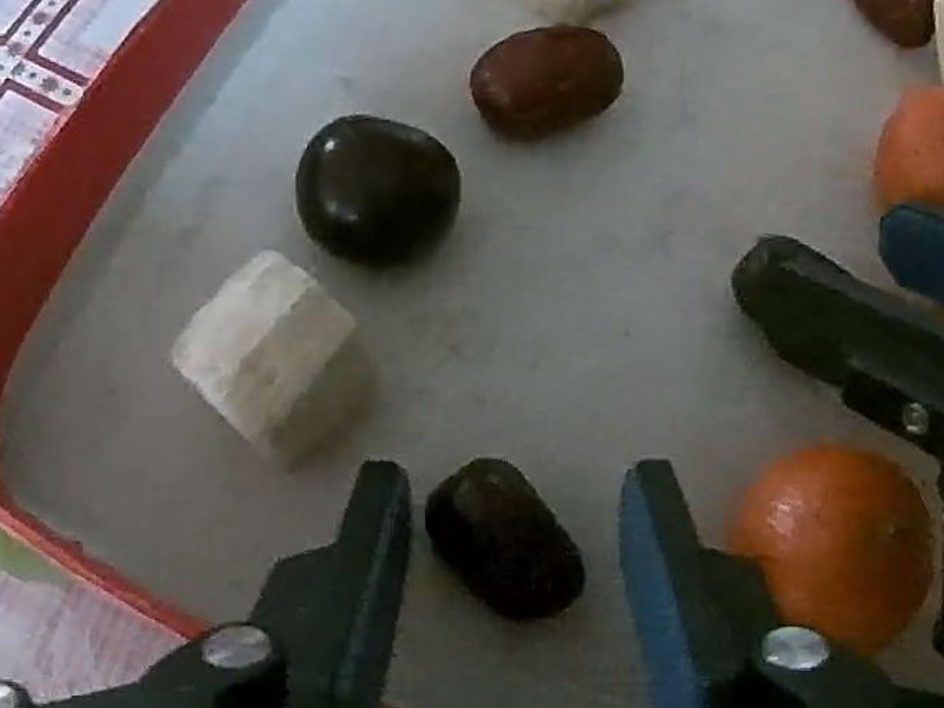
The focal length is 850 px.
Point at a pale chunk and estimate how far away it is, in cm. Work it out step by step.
Location: (275, 359)
Opposite edges: (216, 295), (345, 424)
Apparent size = √((345 - 216)² + (424 - 295)²) = 182 px
Real size ≈ 2.7 cm
Depth = focal length · real size / apparent size = 850 · 2.7 / 182 = 12.6 cm
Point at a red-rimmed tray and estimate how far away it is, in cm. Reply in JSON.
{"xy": [83, 278], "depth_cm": 13.2}
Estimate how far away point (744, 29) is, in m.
0.198
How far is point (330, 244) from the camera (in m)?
0.137
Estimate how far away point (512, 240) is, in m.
0.157
